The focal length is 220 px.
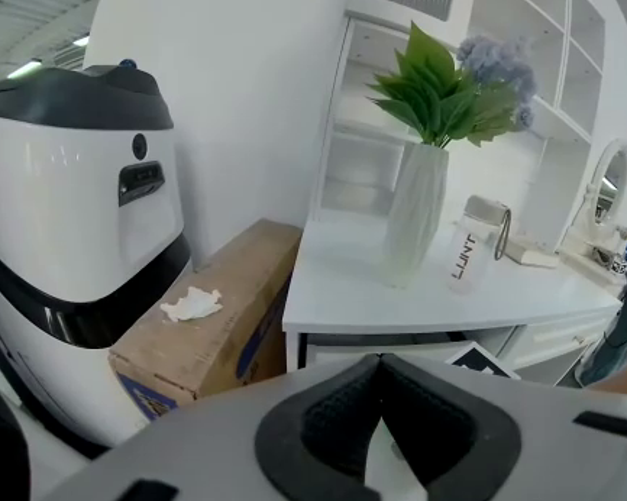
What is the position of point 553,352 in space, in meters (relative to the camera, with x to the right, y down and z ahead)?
(0.559, 0.258, 0.293)

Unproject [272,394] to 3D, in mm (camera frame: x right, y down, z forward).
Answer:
(-17, 52, 74)

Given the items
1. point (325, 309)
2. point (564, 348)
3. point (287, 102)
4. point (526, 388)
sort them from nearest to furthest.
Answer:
1. point (526, 388)
2. point (325, 309)
3. point (564, 348)
4. point (287, 102)

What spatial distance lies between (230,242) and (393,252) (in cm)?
43.6

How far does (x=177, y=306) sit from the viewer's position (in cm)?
31.6

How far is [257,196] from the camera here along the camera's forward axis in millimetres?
758

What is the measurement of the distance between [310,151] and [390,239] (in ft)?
1.666

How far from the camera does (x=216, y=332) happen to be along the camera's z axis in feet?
1.026

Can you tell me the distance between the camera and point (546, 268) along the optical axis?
43.5 cm

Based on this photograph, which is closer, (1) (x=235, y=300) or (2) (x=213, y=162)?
(1) (x=235, y=300)

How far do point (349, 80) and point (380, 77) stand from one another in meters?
0.494

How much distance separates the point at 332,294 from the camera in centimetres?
28.5

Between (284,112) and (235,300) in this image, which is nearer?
(235,300)

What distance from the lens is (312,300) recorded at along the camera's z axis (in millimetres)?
272

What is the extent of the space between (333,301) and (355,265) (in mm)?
109

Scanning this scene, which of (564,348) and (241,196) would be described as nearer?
(564,348)

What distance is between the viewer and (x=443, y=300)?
0.922 ft

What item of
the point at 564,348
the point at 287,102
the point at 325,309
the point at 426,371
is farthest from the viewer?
the point at 287,102

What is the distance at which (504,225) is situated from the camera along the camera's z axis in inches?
9.42

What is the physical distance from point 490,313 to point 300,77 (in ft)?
2.587

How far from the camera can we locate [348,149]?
2.263ft

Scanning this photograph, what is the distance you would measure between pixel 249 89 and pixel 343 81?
296 millimetres

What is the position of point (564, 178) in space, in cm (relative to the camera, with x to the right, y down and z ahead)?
(98.2, -31.1, 49.2)
